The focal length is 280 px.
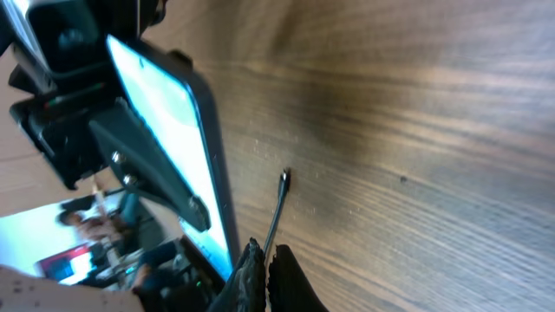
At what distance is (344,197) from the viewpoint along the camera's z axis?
8.99 inches

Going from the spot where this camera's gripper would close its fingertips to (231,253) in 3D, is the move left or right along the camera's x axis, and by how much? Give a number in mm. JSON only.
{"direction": "left", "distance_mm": 23}

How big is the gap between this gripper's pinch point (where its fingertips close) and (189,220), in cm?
7.5

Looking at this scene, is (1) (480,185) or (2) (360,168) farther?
(2) (360,168)

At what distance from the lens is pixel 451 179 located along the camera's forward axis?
0.529 feet

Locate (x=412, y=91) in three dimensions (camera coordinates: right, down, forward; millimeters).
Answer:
(81, -38, 166)

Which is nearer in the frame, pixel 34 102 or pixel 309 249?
pixel 34 102

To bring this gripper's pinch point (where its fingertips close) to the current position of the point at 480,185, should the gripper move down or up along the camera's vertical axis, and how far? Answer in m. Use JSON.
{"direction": "up", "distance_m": 0.019}

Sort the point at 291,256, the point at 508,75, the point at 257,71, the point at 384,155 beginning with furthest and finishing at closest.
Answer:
the point at 257,71
the point at 384,155
the point at 508,75
the point at 291,256

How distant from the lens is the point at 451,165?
15.9 centimetres

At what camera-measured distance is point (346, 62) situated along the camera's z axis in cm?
19.6

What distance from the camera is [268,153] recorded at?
0.298 meters

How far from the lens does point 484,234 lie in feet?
0.508

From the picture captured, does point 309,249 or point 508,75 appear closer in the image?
point 508,75

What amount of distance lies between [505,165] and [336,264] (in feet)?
0.534

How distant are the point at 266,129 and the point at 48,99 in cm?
17.7

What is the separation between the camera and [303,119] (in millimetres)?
244

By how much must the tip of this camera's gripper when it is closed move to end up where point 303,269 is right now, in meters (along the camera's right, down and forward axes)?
(0.031, 0.088, 0.205)

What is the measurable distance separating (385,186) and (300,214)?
10.5 cm

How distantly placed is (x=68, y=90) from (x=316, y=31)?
170 mm

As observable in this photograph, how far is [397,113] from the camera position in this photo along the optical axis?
17.6cm

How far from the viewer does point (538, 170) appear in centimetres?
13.1

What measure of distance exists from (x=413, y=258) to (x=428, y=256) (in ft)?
0.038

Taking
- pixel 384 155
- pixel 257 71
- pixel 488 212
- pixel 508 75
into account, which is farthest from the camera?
pixel 257 71

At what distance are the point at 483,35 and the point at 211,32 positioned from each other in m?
0.275

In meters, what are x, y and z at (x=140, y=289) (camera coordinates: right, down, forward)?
(-0.237, 0.239, 0.493)

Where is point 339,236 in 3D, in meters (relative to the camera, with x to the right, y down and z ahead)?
(0.056, 0.071, 0.244)
